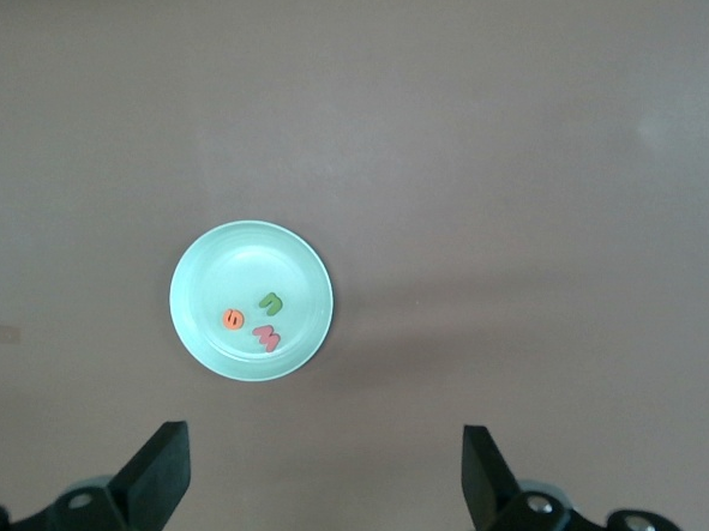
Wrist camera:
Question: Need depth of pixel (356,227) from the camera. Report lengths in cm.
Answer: 58 cm from the camera.

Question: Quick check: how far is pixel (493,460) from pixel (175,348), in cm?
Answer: It's about 55 cm.

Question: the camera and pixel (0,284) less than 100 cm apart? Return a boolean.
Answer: true

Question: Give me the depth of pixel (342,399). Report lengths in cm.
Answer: Estimated at 60 cm.

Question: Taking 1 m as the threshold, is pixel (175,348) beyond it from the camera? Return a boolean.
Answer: false

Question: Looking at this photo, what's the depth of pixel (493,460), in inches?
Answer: Close to 5 in.

